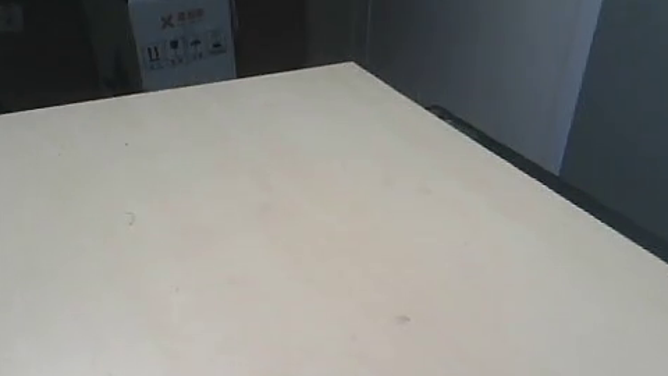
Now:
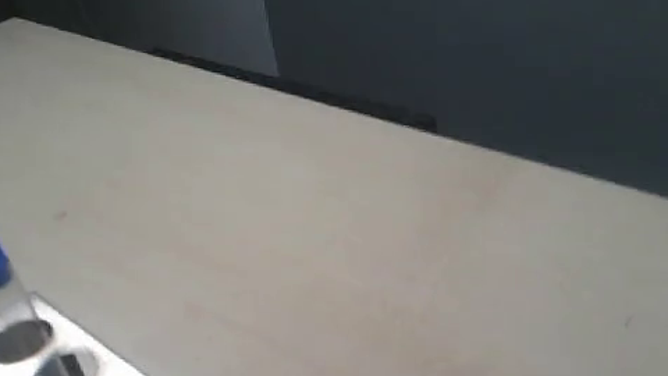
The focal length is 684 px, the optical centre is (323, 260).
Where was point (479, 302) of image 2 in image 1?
out of view
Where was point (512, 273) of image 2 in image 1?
out of view
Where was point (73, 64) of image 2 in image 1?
[410, 136]
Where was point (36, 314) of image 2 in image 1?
out of view
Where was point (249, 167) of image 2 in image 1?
[614, 340]
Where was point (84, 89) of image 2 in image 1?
[423, 171]
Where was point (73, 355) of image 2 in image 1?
out of view
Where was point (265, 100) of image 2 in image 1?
[625, 254]
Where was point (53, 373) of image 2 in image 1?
out of view
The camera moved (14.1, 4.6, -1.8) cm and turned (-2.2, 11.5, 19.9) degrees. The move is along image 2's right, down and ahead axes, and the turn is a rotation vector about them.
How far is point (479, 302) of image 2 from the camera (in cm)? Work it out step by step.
Same point in image 1: out of view, so can't triangulate
Depth by eye ≈ 33.1 cm
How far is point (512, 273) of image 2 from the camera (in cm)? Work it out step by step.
Same point in image 1: out of view, so can't triangulate
Depth by eye ≈ 34.4 cm
